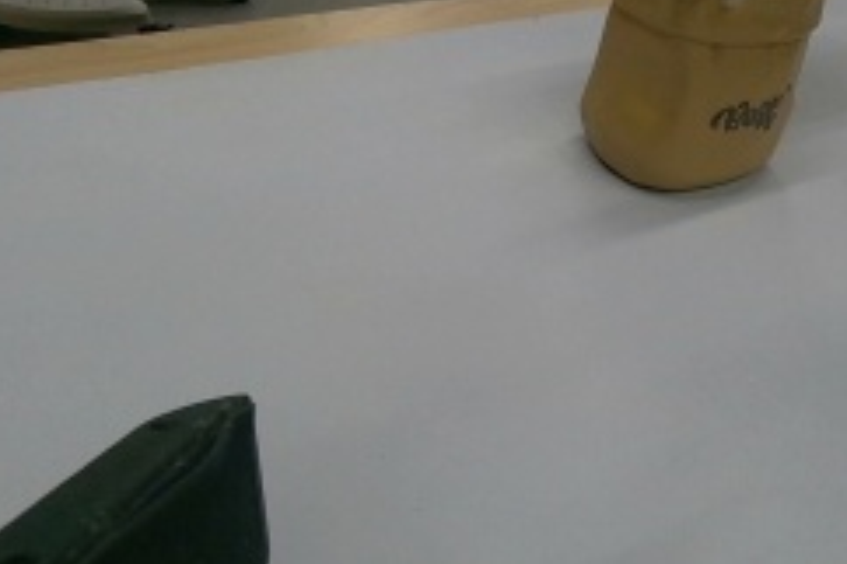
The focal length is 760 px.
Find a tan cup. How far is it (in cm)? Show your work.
Position in the image: (684, 106)
Edge pixels: (602, 39), (791, 91)
Apparent span = √((791 − 602)² + (91 − 39)²) = 196 px
True span ≈ 7.5 cm
Depth = focal length × true span / apparent span = 760 × 7.5 / 196 = 29.1 cm
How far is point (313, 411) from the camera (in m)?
0.206
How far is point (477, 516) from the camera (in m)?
0.187
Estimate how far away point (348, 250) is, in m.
0.258
